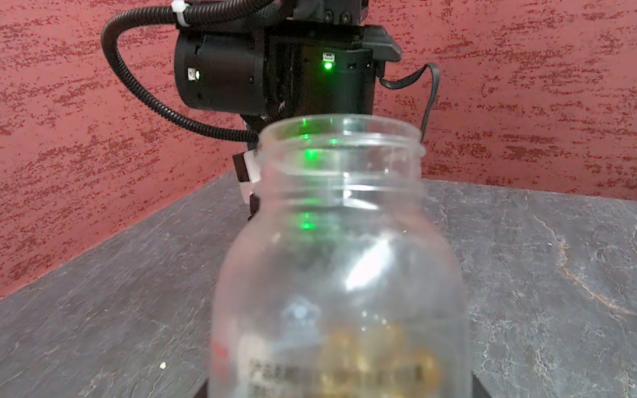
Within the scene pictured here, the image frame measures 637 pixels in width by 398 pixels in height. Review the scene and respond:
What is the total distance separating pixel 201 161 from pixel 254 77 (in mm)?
575

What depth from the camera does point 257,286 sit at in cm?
6.9

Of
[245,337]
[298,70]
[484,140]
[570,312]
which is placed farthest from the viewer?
[484,140]

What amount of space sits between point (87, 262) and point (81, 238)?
6.4 centimetres

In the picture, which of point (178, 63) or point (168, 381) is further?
point (168, 381)

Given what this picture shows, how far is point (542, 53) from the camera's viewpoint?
0.551 m

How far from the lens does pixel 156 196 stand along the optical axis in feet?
2.328

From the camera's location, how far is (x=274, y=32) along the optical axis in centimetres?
23.8

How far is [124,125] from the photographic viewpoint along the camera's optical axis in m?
0.641

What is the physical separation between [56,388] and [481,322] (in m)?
0.385

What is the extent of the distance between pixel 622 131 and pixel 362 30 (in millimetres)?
512

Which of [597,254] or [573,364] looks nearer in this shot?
[573,364]

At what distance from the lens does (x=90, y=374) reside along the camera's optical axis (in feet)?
1.263

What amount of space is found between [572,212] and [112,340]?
55.8cm

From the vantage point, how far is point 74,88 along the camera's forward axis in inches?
22.38

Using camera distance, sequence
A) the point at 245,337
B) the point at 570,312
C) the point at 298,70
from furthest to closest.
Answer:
1. the point at 570,312
2. the point at 298,70
3. the point at 245,337

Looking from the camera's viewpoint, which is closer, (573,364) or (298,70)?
(298,70)

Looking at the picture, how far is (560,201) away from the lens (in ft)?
1.755

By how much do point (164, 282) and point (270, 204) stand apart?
0.467m

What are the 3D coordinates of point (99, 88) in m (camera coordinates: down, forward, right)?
(-0.157, 0.598, -0.328)

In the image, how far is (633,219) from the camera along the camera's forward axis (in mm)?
473

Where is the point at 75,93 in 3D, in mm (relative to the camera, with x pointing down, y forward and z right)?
(-143, 569, -345)

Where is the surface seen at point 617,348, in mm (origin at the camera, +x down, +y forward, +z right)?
(114, 322, 247)
